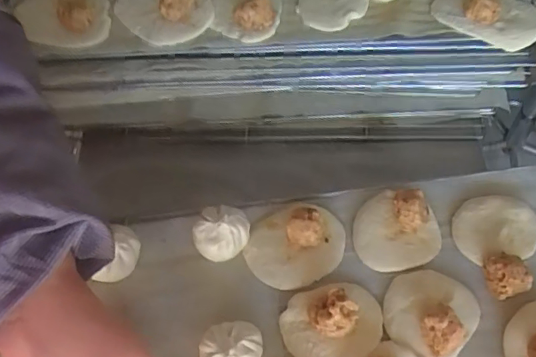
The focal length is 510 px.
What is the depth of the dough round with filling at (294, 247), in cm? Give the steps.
Edge pixels: (244, 248), (345, 248)
Real size ~ 9.9 cm
Size in pixels = 345 - 244 = 101 px
Distance from the camera = focal length * real size / size in pixels = 510 * 9.9 / 101 = 50.0 cm
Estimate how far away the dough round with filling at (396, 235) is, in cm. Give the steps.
Edge pixels: (352, 231), (440, 231)
Real size ~ 8.8 cm
Size in pixels = 440 - 352 = 88 px
Distance from the camera = focal length * real size / size in pixels = 510 * 8.8 / 88 = 51.0 cm
